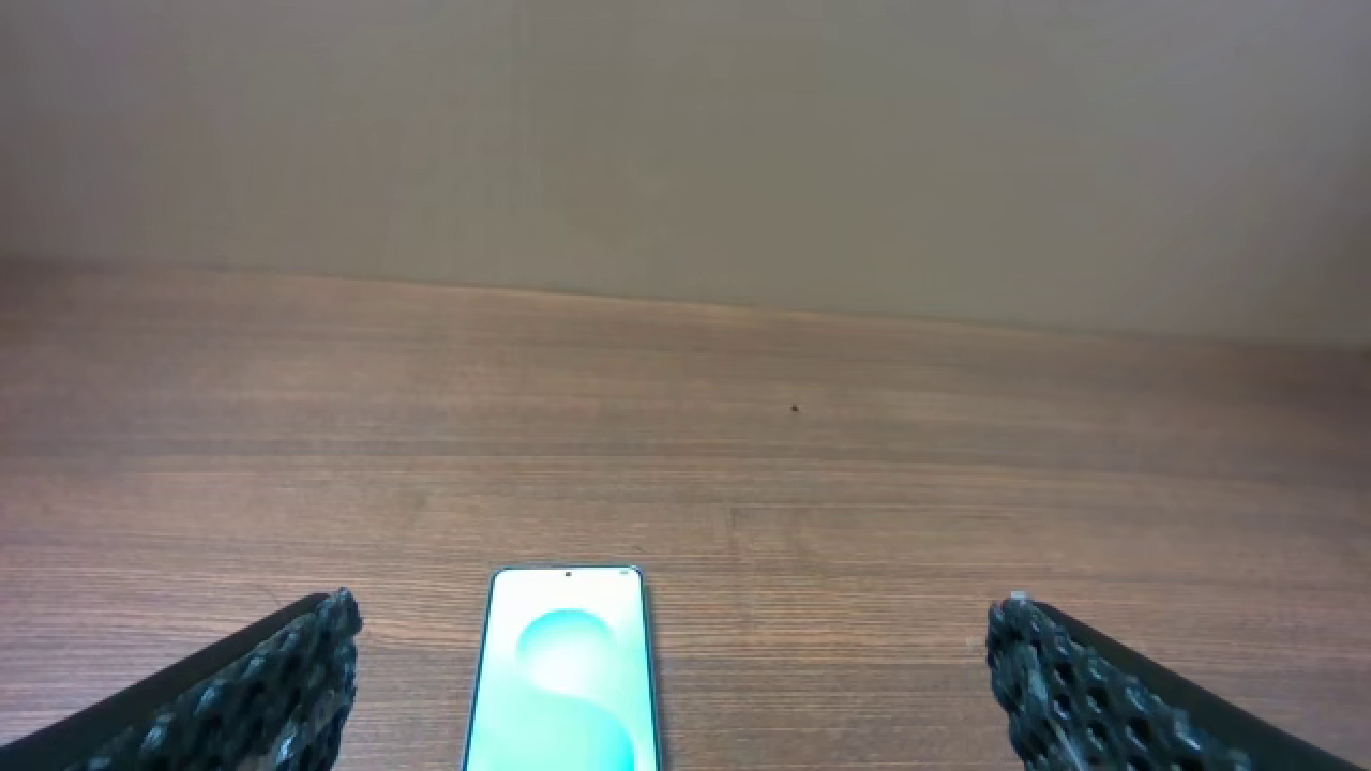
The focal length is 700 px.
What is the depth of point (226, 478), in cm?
36.0
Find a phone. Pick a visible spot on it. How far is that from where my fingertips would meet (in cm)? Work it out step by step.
Where the fingertips would meet: pixel (679, 633), depth ≈ 9.5 cm
Phone: pixel (564, 699), depth ≈ 26.4 cm
Ahead = object depth - fingertip depth = 26.4 - 9.5 = 16.9 cm
Right of the fingertips ≈ -4.6 cm
Down from the fingertips ≈ 8.5 cm
Straight-line distance = sqrt(ahead^2 + right^2 + down^2) = sqrt(16.9^2 + (-4.6)^2 + 8.5^2) = 19.5 cm
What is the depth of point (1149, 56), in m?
0.551
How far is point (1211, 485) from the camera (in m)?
0.460
